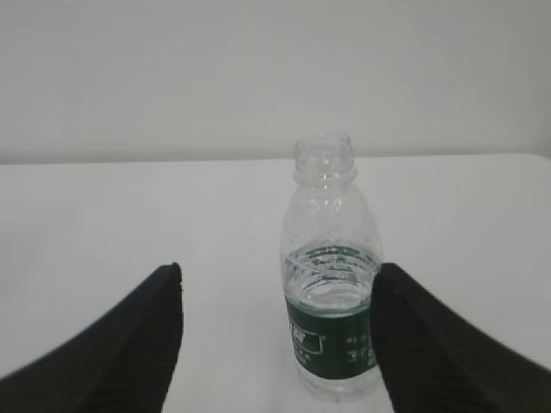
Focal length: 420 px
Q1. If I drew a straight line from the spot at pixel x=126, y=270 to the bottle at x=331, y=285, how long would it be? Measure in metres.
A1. ~0.239 metres.

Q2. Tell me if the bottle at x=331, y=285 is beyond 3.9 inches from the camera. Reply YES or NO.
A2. YES.

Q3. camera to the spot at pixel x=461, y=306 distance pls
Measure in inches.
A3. ~12.9 inches.

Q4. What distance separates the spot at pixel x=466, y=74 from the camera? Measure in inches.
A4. ~19.0 inches.

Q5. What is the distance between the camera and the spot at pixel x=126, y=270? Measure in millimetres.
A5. ~400 millimetres.

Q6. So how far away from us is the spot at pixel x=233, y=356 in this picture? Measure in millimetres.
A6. ~309 millimetres.

